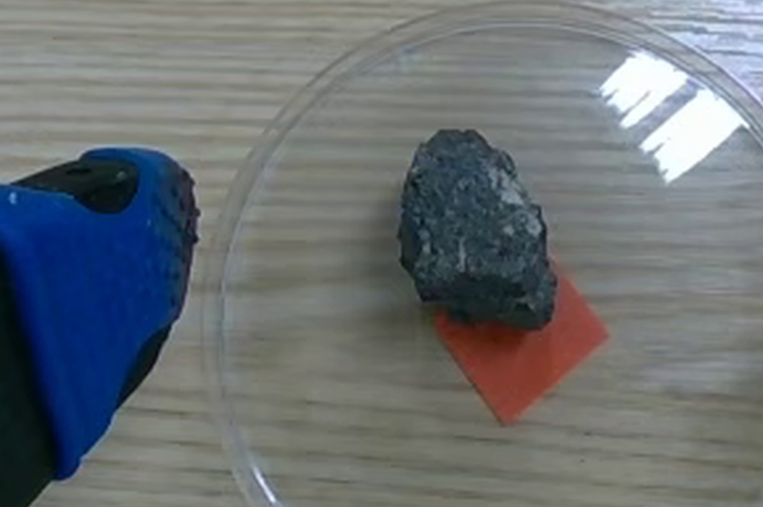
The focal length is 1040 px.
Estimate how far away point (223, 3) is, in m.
0.163
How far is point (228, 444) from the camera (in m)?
0.154
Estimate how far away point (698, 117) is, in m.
0.164
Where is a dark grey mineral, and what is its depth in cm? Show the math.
Pixel: (471, 231)
Opposite edges: (477, 133), (477, 320)
Apparent size = 320 − 133 = 187 px
Actual size ≈ 2.6 cm
Depth = focal length × actual size / apparent size = 1040 × 2.6 / 187 = 14.5 cm
